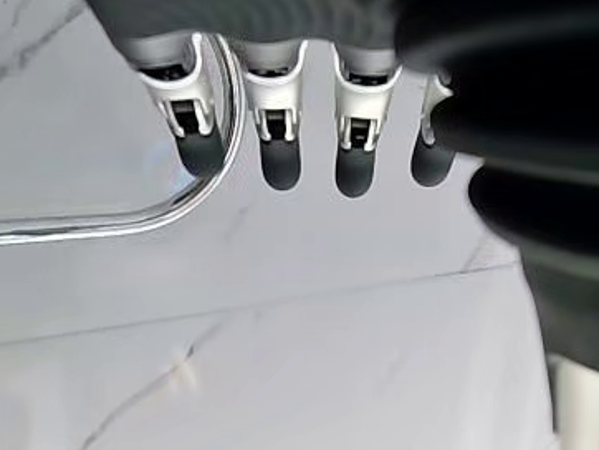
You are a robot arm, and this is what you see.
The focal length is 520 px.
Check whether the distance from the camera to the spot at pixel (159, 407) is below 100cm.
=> Yes.
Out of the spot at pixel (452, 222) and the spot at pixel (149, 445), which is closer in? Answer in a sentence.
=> I'd say the spot at pixel (149, 445).
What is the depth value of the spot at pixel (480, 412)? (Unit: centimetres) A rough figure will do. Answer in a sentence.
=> I'd say 84cm.
